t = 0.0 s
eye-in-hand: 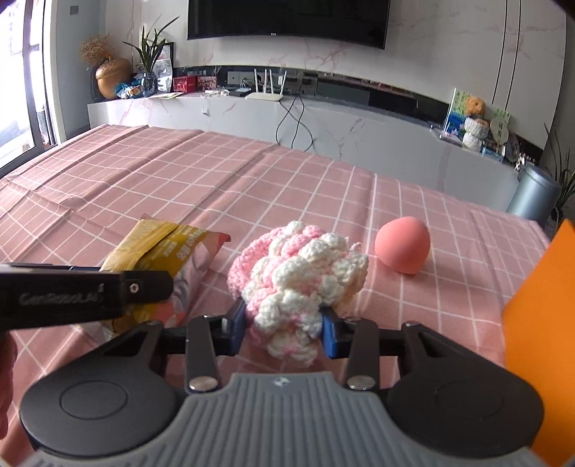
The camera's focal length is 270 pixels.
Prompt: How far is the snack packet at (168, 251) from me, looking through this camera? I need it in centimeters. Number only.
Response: 17.0

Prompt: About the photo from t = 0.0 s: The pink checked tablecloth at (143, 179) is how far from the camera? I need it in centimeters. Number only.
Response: 34.5

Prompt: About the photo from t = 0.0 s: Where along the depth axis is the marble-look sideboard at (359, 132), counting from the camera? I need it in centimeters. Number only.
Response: 124.9

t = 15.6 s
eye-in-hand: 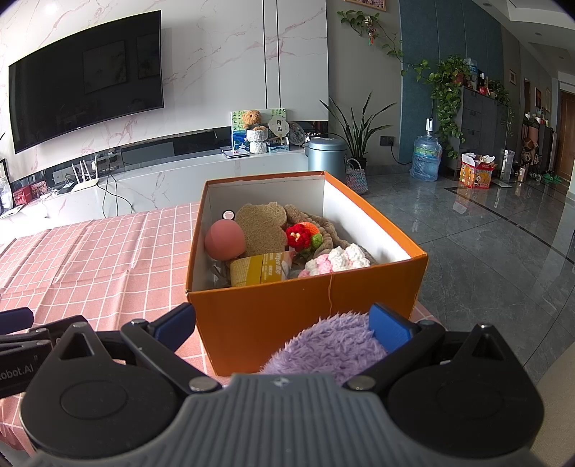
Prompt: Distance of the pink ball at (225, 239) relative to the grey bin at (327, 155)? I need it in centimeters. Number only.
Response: 134.4

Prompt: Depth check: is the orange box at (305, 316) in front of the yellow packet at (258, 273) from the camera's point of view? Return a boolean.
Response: True

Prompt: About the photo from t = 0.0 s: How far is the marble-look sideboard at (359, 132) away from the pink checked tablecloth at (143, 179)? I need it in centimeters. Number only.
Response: 117.0

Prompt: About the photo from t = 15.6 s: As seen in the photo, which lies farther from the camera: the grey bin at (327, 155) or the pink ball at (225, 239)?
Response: grey bin

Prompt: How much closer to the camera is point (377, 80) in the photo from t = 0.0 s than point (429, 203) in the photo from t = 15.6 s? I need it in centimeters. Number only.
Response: 44.7

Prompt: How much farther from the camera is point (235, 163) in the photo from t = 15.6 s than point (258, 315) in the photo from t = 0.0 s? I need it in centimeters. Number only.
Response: 147.0

